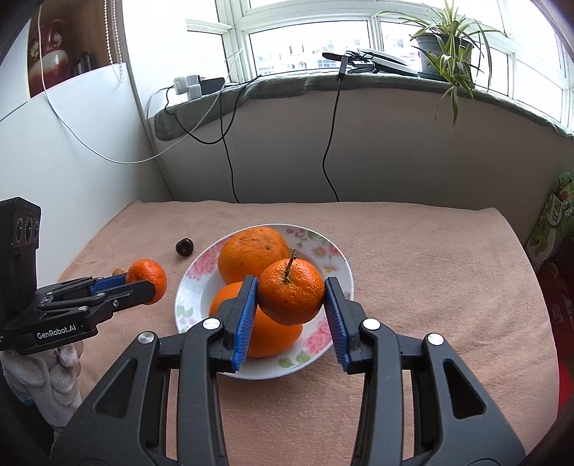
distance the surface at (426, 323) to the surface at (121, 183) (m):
0.672
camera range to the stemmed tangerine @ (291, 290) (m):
0.103
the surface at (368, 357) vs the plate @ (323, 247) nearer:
surface at (368, 357)
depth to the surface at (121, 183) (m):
0.453
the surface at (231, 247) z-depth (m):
0.207
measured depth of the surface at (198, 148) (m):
0.496
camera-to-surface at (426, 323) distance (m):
0.167
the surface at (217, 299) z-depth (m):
0.163
